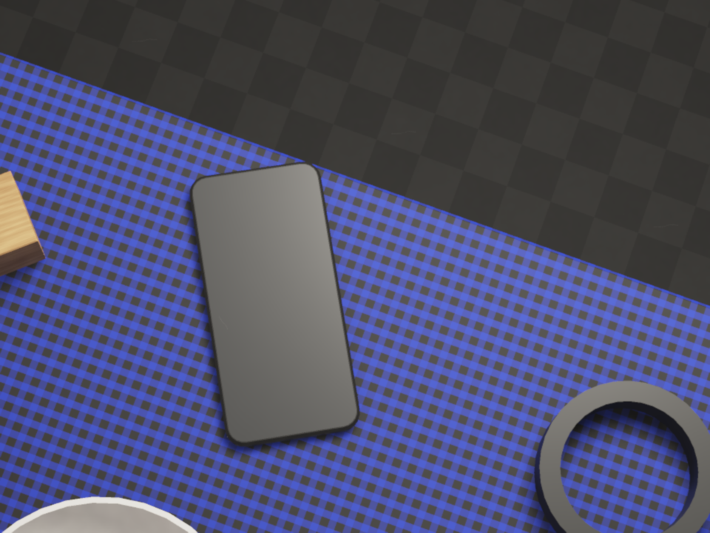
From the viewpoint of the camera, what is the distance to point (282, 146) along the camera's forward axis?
2134 millimetres

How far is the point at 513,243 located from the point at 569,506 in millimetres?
157

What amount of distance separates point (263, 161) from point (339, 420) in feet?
0.52

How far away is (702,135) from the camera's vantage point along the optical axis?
2154 millimetres

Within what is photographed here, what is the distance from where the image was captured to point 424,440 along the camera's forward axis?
114.6cm

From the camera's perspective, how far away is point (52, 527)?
109.8 centimetres

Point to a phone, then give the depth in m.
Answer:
(274, 304), 1.152 m

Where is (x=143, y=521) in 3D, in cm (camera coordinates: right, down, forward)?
(-11.3, 13.6, 109.8)

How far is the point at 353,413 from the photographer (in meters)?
1.14

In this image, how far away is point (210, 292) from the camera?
115.2 cm

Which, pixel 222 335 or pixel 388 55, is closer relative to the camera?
pixel 222 335

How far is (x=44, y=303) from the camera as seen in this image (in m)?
1.16

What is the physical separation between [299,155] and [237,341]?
99.9cm

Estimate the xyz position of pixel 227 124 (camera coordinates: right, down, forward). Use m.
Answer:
(-0.133, -0.147, 2.137)

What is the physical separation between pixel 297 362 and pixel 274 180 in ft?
0.35

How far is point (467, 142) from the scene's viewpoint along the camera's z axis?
2.14 metres

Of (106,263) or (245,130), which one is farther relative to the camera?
(245,130)
